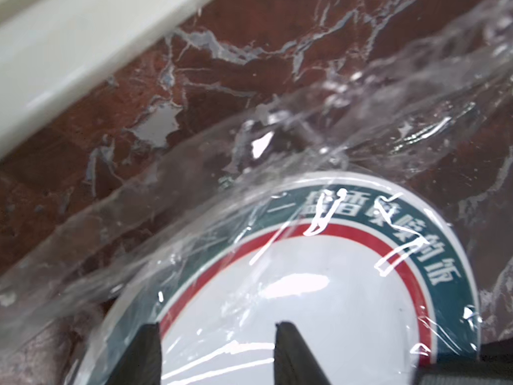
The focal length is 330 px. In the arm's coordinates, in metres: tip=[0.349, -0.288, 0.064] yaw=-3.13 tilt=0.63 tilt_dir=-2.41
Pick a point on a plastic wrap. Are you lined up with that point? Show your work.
Plastic wrap: at (412, 87)
Where the gripper would land if it went straight down: (178, 294)
Offset right in the image ≈ 0.163 m
Offset up in the image ≈ 0.079 m
Image right, in the arm's axes = (cos(yaw), sin(yaw)) = (cos(-3.13), sin(-3.13)) = (-1.000, -0.012)
Image up, in the arm's axes = (-sin(yaw), cos(yaw)) = (0.012, -1.000)
Move = offset right × image right + offset up × image up = 0.163 × (-1.000, -0.012) + 0.079 × (0.012, -1.000) = (-0.162, -0.081) m
Goal = tip + move = (0.349, -0.288) + (-0.162, -0.081) = (0.187, -0.369) m
Length of the move = √((-0.162)² + (-0.081)²) = 0.181 m
Lined up (within 0.02 m)? 0.181 ≥ 0.02, so no
